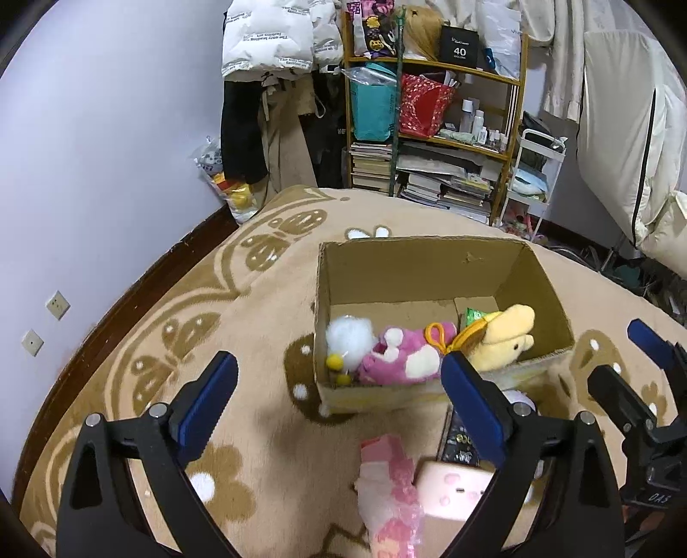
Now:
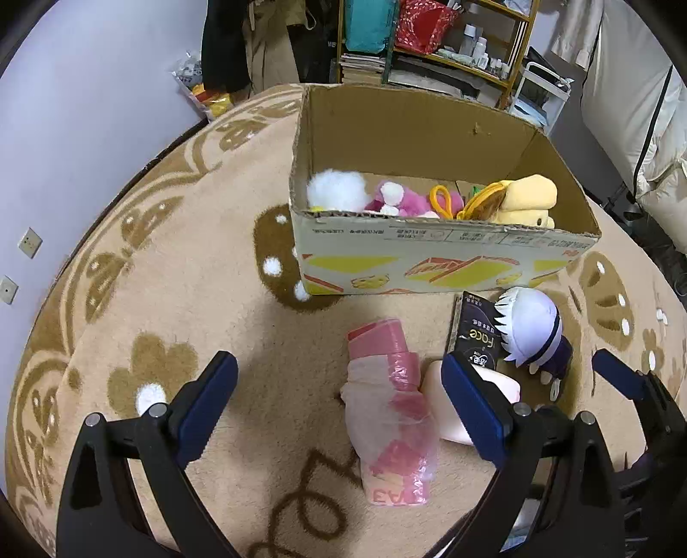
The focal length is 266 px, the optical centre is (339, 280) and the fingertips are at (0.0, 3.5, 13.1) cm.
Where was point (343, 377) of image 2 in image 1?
[357, 474]
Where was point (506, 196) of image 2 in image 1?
[486, 333]
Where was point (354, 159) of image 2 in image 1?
[366, 293]
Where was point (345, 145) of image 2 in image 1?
[356, 285]
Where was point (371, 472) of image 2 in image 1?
[376, 539]
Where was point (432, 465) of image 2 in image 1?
[420, 533]
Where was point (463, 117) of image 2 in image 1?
[457, 250]
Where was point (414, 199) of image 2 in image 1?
[412, 339]
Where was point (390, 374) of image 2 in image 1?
[390, 474]
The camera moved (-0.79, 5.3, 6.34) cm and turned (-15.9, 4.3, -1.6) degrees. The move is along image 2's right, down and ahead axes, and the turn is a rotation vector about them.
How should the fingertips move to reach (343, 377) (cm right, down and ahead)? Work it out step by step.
In image 1: (357, 474)
Lens distortion: too large to triangulate
Depth by eye: about 19.1 cm
Right of the camera: about 0.3 cm
Down from the camera: about 7.4 cm
Offset = (right, down, depth) - fingertips = (0.3, 7.4, 19.1) - (0.0, 3.5, 13.1) = (0.3, 3.9, 6.0) cm
If I closed now, would that point be between the fingertips? no
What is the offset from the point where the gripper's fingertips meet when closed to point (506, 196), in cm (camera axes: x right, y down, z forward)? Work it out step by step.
In image 1: (486, 333)
Lens distortion: too large to triangulate
Depth by eye: about 16.1 cm
Right of the camera: about 12.3 cm
Down from the camera: about -6.2 cm
Offset = (right, down, depth) - fingertips = (12.3, -6.2, 16.1) - (0.0, 3.5, 13.1) = (12.3, -9.7, 3.0) cm
If I closed now, would that point be between the fingertips? no
